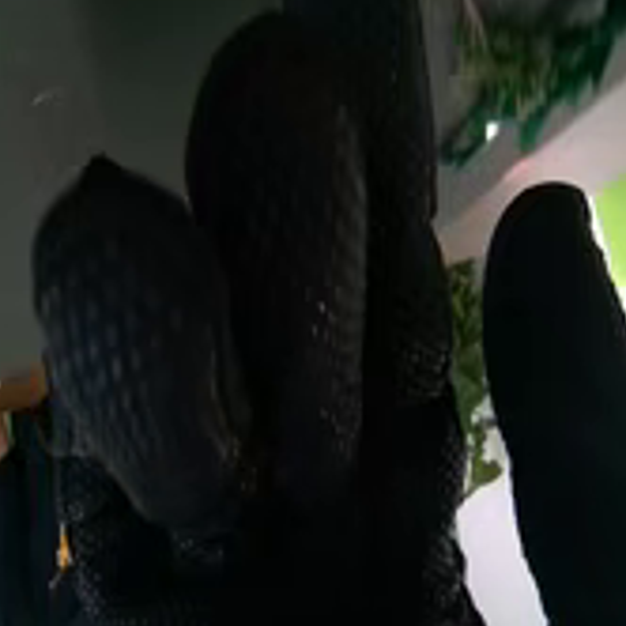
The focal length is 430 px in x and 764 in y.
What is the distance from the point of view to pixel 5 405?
37.7cm

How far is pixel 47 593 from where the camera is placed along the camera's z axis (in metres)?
0.68

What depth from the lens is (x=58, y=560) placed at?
0.69m

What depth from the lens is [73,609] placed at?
68.8 centimetres

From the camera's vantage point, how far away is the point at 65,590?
0.69 m

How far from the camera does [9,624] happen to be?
659 mm

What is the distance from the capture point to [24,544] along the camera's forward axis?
2.207 ft

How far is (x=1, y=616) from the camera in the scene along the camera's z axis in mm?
655
